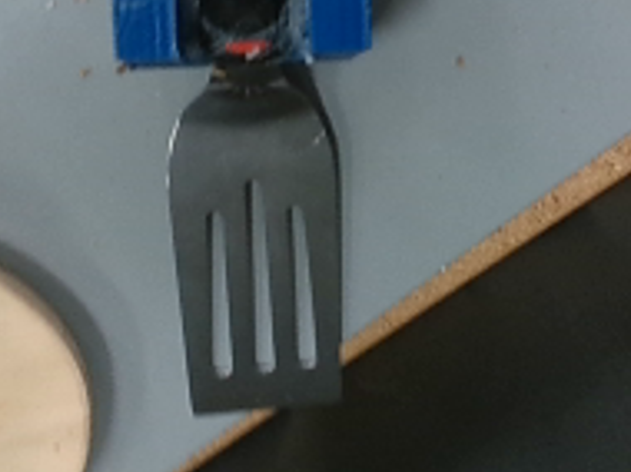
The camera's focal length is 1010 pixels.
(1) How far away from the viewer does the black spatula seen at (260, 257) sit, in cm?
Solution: Maybe 26.9 cm.
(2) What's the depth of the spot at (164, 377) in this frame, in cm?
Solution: Close to 28.3 cm.
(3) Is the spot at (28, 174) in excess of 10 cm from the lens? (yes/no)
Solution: yes
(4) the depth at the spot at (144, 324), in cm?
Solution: The depth is 27.5 cm.
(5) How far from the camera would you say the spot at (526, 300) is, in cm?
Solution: The spot at (526, 300) sits about 50.4 cm away.
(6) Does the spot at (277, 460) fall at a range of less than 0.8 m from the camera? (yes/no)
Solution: yes
